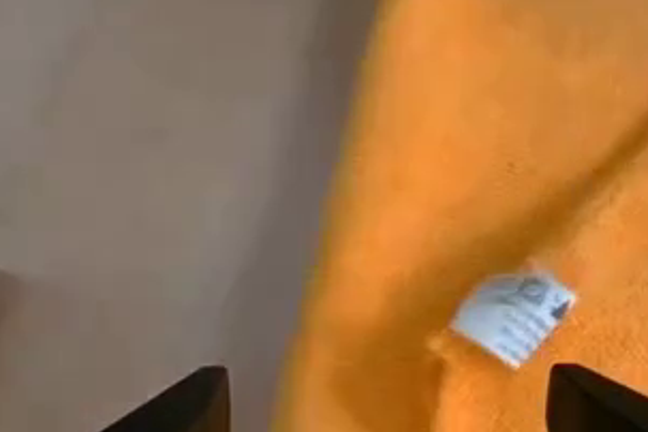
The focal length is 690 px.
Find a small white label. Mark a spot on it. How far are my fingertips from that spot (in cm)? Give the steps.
Where the fingertips would meet: at (396, 393), depth ≈ 10.9 cm
Small white label: at (512, 319), depth ≈ 14.4 cm
Forward = object depth − fingertip depth = 14.4 − 10.9 = 3.5 cm
Right of the fingertips ≈ 2.7 cm
Down from the fingertips ≈ -0.9 cm
Distance = √(forward² + right² + down²) = √(3.5² + 2.7² + (-0.9)²) = 4.5 cm
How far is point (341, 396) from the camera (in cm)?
14.7
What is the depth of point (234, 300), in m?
0.157
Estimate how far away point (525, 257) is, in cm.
16.1
